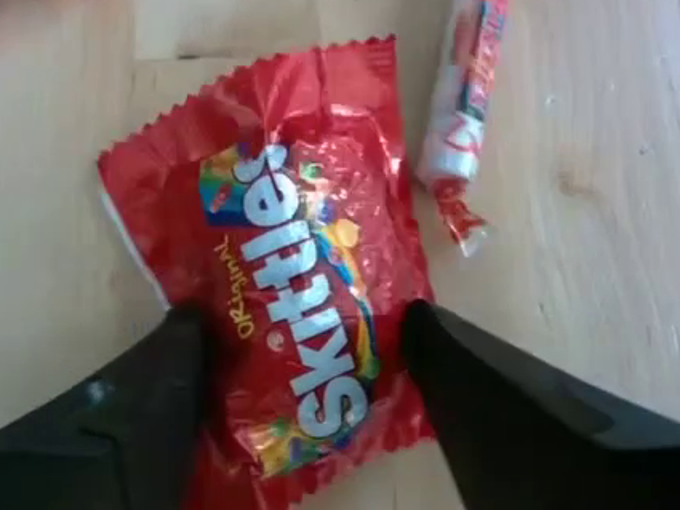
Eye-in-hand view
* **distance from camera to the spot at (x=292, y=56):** 0.091 meters
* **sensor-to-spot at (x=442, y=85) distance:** 0.104 meters
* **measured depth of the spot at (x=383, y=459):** 0.096 meters
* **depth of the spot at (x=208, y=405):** 0.088 meters
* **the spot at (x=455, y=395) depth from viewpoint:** 0.095 meters
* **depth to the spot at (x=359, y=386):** 0.089 meters
